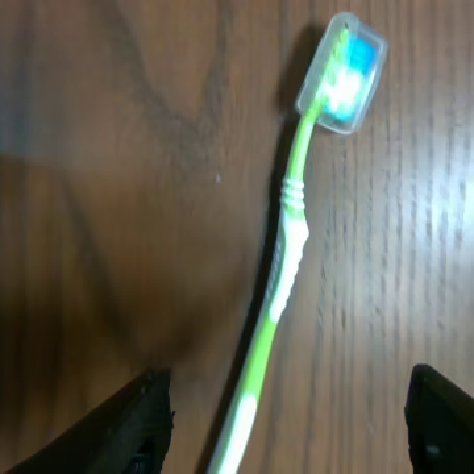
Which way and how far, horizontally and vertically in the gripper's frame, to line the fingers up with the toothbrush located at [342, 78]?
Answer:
right by 2.3 cm and up by 5.7 cm
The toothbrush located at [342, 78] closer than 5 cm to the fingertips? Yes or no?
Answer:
no
